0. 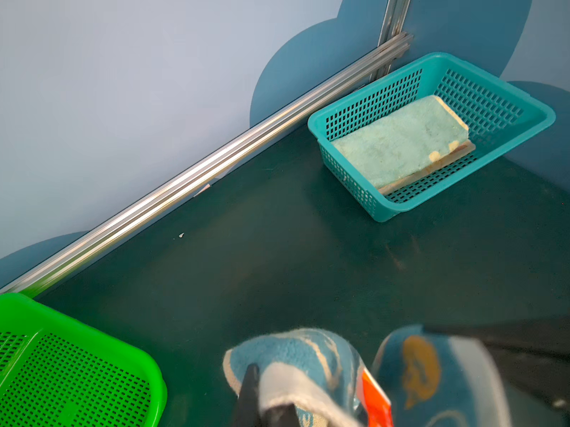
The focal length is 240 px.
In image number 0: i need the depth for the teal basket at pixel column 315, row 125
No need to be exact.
505 mm

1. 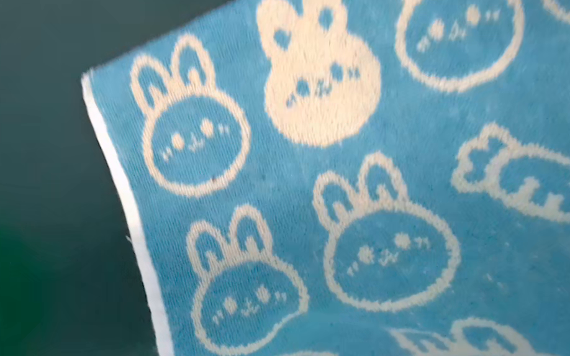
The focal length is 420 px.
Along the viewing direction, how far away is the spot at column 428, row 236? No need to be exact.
182 mm

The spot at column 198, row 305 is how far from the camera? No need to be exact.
177 mm

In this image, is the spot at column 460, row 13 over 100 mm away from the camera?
Yep

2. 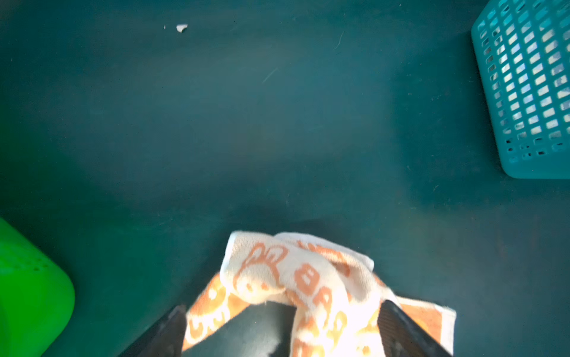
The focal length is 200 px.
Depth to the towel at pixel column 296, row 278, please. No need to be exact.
138 mm

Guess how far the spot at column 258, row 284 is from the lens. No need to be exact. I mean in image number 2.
147 mm

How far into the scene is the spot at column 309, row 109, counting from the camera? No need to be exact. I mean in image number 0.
563 mm

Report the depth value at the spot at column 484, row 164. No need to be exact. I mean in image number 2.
241 mm

